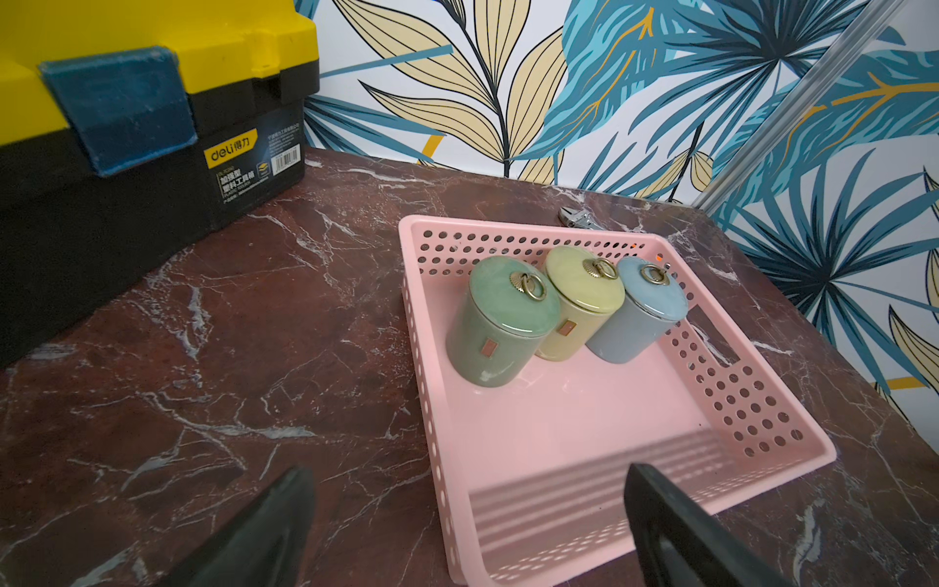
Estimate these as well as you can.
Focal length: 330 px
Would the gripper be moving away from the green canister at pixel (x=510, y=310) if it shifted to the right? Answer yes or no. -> no
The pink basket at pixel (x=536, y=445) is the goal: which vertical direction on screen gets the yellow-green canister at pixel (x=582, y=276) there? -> down
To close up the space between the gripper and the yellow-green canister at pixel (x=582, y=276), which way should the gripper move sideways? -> right
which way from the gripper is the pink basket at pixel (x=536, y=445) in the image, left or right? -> right
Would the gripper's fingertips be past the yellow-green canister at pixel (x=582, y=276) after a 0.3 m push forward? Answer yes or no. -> yes
